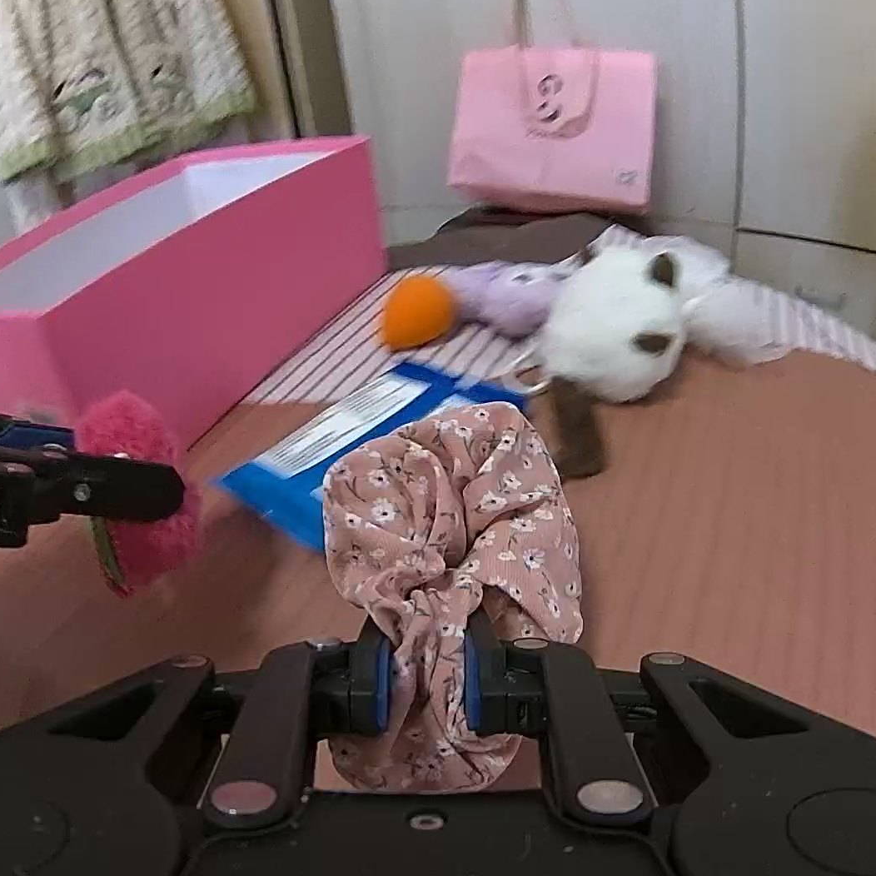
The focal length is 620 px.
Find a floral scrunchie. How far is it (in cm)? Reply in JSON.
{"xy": [459, 507], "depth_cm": 15.2}
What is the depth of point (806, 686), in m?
0.177
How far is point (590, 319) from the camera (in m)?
0.279
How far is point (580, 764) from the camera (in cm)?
6.1
